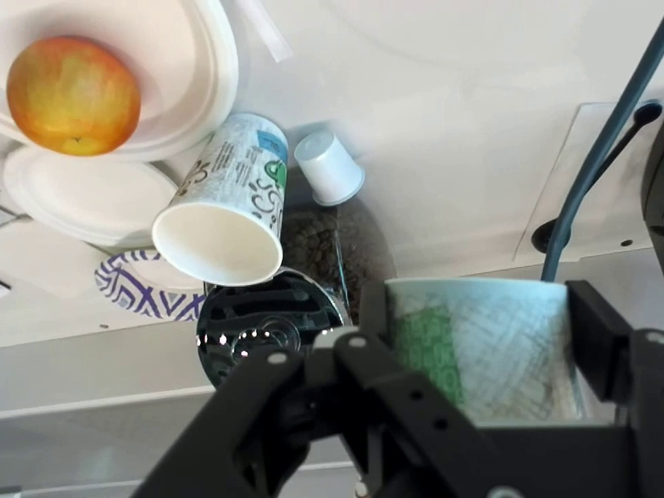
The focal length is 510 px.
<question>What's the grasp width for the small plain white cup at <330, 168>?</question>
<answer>About 4.2 cm, judging by the image.</answer>
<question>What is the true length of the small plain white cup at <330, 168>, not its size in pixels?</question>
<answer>Roughly 6.2 cm at its longest.</answer>
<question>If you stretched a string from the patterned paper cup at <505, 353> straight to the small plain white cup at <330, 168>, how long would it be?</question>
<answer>About 29.1 cm.</answer>
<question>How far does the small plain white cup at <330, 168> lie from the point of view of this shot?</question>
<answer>It's 40.9 cm away.</answer>
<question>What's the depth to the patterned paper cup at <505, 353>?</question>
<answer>14.6 cm from the camera.</answer>
